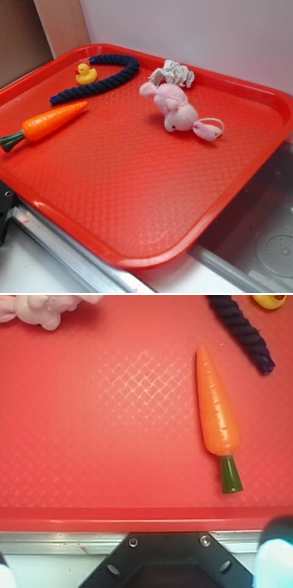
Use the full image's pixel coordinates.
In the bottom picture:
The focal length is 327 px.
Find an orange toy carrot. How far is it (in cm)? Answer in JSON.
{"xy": [216, 415], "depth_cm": 26.9}
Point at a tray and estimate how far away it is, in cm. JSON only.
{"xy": [89, 456], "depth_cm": 28.6}
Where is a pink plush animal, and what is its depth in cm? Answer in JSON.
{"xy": [44, 298], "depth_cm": 25.7}
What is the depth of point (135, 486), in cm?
28.5
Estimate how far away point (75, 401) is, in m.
0.288
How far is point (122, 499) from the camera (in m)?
0.285
